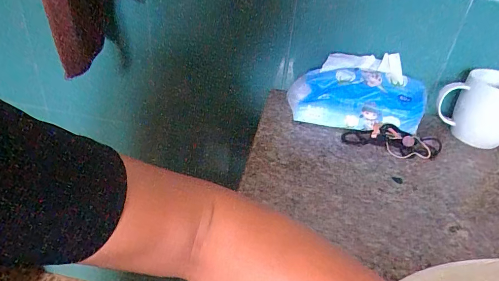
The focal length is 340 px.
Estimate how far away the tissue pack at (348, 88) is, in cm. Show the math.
Edges: (288, 90), (426, 98)
Actual size ≈ 21.4 cm
Size in pixels = √((426 - 288)² + (98 - 90)²) = 138 px
Distance from the camera = focal length · actual size / size in pixels = 340 · 21.4 / 138 = 52.7 cm
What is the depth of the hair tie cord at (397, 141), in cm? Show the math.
Edges: (346, 131), (436, 156)
Actual size ≈ 13.5 cm
Size in pixels = √((436 - 346)² + (156 - 131)²) = 93 px
Distance from the camera = focal length · actual size / size in pixels = 340 · 13.5 / 93 = 49.4 cm
